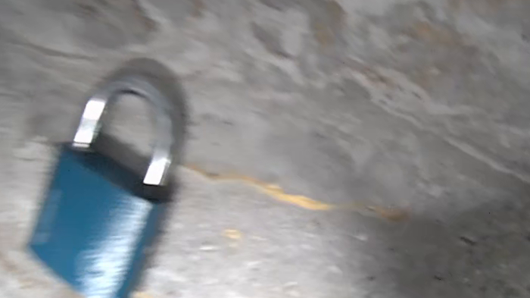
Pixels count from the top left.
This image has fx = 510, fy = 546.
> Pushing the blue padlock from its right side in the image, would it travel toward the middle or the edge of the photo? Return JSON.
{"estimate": "the edge"}
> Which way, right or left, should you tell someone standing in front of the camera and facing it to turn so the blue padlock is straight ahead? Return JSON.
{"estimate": "right"}
